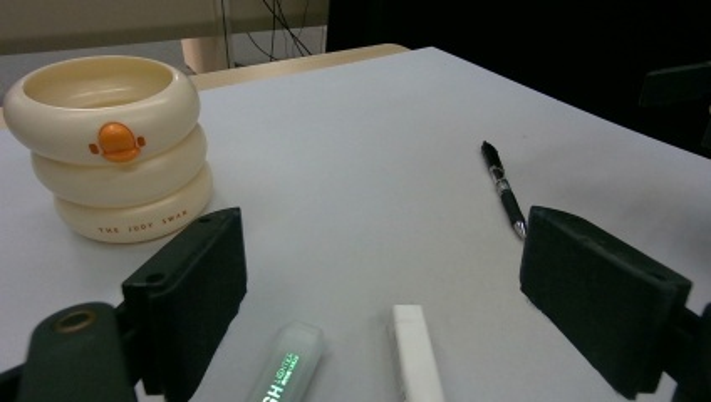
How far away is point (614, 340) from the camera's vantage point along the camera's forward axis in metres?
0.072

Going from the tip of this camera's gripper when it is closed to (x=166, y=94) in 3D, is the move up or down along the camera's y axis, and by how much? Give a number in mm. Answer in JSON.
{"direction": "up", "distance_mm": 71}

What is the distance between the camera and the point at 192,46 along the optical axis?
1.993 m

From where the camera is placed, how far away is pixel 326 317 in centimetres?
22.5

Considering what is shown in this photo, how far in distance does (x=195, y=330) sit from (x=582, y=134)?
53.6cm

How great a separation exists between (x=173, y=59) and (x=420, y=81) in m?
2.096

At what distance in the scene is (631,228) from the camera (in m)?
0.333

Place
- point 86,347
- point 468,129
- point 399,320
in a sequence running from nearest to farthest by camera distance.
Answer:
point 86,347, point 399,320, point 468,129

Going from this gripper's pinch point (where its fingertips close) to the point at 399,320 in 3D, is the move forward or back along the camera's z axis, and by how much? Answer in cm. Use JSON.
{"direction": "forward", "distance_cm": 9.4}

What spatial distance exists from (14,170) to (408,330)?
33.1 centimetres

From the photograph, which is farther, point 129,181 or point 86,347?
point 129,181

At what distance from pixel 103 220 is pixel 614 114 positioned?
1.003 meters

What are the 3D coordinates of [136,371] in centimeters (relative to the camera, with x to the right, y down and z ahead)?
(-3.9, 3.0, 6.3)

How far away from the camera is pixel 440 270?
0.266 m

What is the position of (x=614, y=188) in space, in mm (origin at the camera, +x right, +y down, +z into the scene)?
(275, -14, 384)

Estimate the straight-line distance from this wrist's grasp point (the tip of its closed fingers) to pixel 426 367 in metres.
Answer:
0.110

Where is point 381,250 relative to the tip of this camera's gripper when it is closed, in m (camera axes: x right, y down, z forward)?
(0.010, 0.029, 0.161)

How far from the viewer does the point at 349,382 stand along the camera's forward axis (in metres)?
0.197

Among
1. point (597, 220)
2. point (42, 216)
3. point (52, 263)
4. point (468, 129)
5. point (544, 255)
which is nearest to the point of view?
point (544, 255)

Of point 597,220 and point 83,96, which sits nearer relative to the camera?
point 83,96

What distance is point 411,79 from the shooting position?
0.551 m

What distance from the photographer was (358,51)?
676 mm

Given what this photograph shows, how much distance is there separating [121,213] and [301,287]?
0.123 metres

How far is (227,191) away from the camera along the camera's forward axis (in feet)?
0.997

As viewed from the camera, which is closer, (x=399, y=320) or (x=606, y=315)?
(x=606, y=315)

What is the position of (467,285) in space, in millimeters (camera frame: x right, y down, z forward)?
(79, 60, 258)

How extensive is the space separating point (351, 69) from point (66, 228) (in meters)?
0.421
